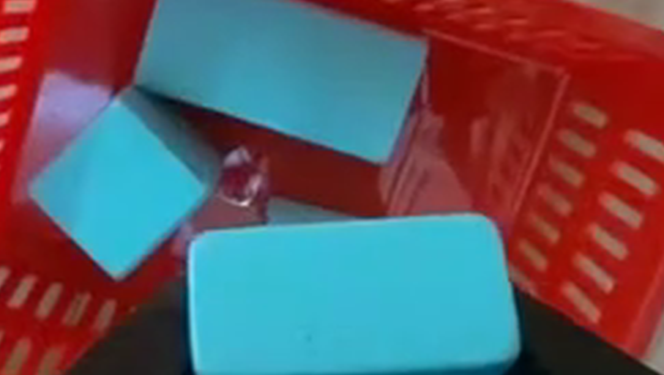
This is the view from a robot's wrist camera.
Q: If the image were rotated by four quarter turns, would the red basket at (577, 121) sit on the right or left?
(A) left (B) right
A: B
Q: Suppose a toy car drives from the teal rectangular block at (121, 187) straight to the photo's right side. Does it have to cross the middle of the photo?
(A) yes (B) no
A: A
